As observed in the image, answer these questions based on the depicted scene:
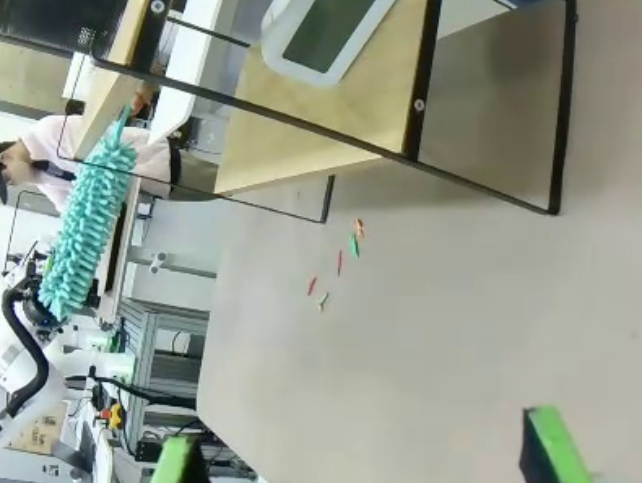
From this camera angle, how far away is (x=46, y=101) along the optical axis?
4242mm

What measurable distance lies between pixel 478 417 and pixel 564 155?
0.267 meters

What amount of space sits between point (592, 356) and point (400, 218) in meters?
0.392

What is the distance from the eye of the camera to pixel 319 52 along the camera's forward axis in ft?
1.624

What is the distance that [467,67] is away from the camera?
705 mm

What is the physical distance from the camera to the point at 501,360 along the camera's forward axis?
54.3 cm

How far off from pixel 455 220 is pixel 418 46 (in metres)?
0.284

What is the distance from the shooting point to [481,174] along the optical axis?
24.89 inches

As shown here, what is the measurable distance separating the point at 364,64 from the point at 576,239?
0.237 metres

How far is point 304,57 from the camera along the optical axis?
498 millimetres

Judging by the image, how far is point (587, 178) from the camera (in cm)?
48.3

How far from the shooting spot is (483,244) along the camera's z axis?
60.8cm

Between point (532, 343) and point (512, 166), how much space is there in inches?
7.38

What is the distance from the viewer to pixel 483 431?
0.540 metres

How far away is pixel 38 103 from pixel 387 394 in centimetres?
438.3

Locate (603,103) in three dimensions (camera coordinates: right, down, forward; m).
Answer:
(0.250, -0.125, 0.477)

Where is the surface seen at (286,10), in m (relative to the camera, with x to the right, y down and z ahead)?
(-0.028, -0.188, 0.459)

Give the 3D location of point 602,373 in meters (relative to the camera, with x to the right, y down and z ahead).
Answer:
(0.222, 0.103, 0.424)
